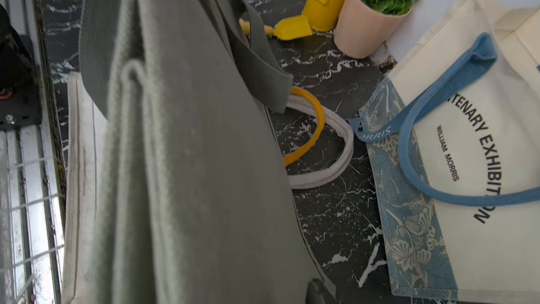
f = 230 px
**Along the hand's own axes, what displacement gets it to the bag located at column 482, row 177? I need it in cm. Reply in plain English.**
In the end effector's own frame, reaching the bag located at column 482, row 177 takes a move of 28.2cm right, 5.5cm down and 17.9cm forward.

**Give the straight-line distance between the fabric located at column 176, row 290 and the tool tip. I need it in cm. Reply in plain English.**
The straight-line distance between the gripper tips and the fabric located at column 176, row 290 is 5.8cm.

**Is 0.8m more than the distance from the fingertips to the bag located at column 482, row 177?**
yes

